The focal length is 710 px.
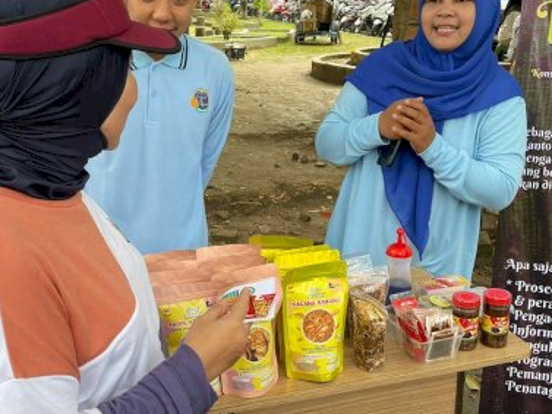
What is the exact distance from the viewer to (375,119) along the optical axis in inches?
89.8

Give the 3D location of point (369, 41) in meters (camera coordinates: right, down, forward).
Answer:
(2.79, -4.95, 21.38)

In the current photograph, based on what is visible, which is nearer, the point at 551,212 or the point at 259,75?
the point at 551,212

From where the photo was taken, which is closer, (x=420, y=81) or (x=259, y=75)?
(x=420, y=81)

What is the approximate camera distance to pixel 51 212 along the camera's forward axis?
1037mm

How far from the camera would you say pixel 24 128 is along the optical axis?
3.36 feet

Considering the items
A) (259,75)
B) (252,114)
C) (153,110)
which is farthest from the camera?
(259,75)

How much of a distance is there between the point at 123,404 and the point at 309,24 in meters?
20.2

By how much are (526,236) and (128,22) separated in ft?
6.78

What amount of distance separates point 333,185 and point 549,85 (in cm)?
464

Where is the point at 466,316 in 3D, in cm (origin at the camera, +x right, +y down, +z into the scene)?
(46, 27, 174)

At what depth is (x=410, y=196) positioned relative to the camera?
2333 millimetres

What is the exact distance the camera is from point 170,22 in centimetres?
210

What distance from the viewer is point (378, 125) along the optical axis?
89.0 inches

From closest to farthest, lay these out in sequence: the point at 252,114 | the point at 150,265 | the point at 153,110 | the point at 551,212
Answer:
the point at 150,265
the point at 153,110
the point at 551,212
the point at 252,114

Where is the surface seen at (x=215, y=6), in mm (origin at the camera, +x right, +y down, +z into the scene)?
(-1783, -5927, 20911)

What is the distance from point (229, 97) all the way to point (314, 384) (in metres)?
1.16

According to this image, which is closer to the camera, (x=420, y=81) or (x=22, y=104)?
(x=22, y=104)

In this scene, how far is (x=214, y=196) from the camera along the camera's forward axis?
6846 millimetres

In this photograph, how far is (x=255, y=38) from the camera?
20212mm

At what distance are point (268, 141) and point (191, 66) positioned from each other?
6760 mm

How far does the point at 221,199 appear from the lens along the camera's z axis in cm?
677

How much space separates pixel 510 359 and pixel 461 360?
0.14m
